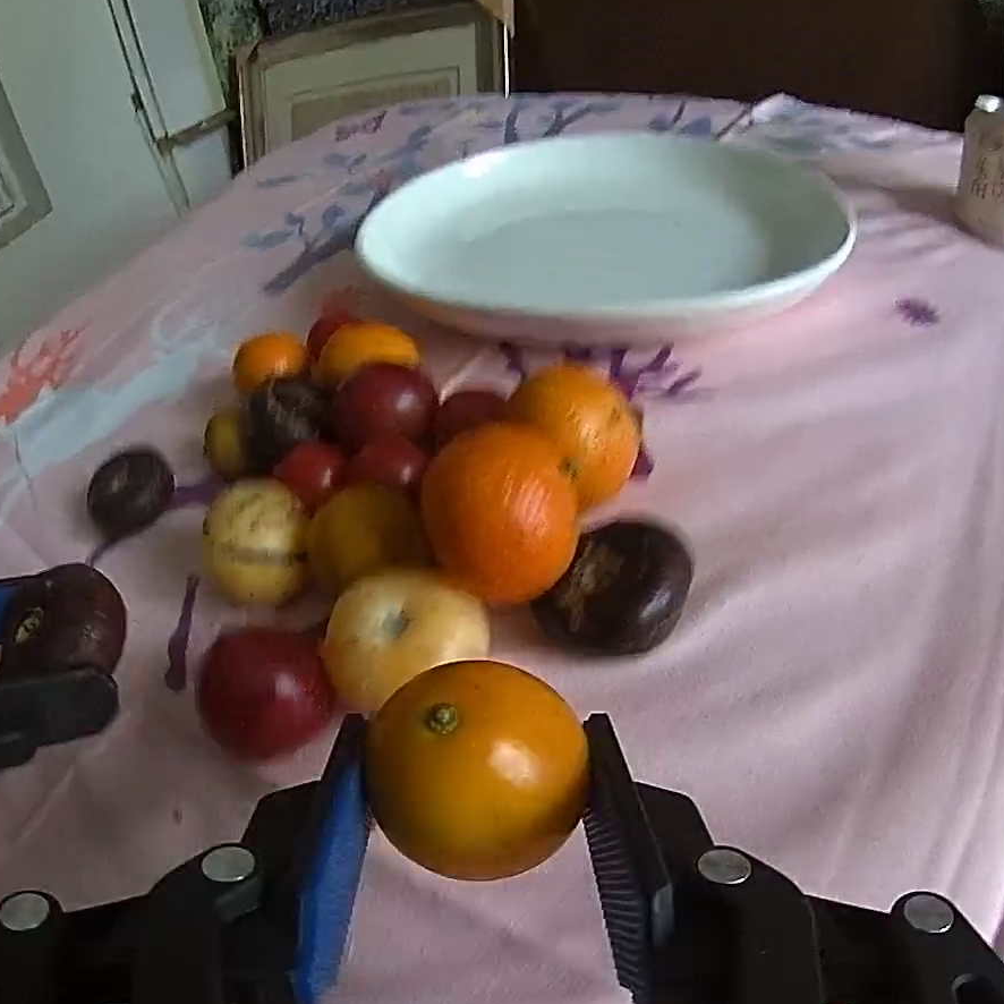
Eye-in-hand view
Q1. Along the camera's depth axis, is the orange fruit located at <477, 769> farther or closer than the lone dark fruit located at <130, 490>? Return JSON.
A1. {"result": "closer"}

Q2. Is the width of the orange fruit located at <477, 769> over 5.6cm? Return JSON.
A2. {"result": false}

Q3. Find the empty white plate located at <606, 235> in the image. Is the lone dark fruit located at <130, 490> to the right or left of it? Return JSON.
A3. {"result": "left"}

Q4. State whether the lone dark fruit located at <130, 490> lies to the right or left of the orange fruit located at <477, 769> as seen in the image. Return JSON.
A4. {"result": "left"}

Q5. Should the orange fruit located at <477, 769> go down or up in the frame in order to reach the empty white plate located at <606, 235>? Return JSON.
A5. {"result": "up"}

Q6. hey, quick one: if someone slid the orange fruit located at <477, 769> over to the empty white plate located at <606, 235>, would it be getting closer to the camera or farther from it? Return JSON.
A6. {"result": "farther"}

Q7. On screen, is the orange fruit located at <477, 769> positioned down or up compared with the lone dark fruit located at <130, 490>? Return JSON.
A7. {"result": "down"}

